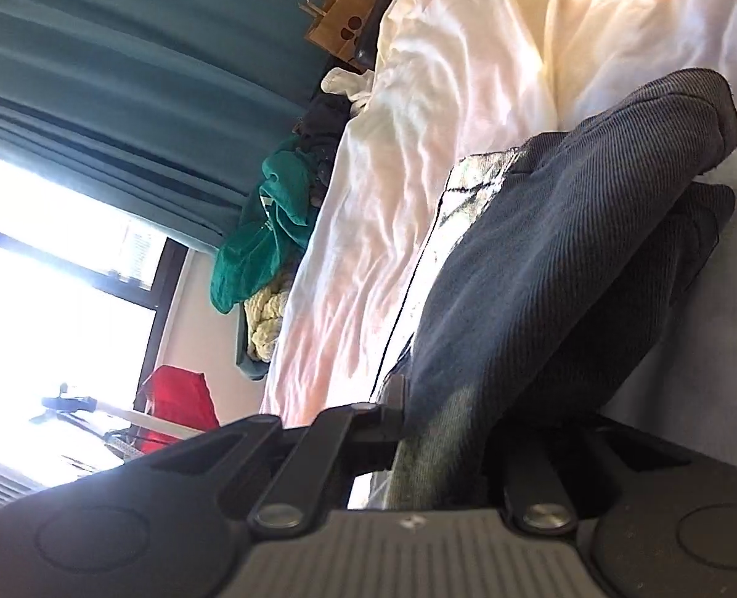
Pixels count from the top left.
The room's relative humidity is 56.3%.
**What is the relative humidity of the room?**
56.3%

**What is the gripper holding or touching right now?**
A dark grey ribbed cloth

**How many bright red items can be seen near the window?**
Just one

**Determine whether the spot at (340, 23) is located at a distance greater than 60 centimetres from the camera. (yes/no)**
Yes.

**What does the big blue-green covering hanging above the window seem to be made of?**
It seems to be made of fabric, like a curtain.

**The spot at pixel (71, 69) is it farther from camera than the spot at pixel (536, 16)? (yes/no)**
Yes.

**From where this photo was taken, how far away is the spot at pixel (114, 257) in centimetres? Number only.**
166.6

**Out of the spot at pixel (371, 327) and the rumpled bedding at (531, 36), which is closer in?**
rumpled bedding at (531, 36)

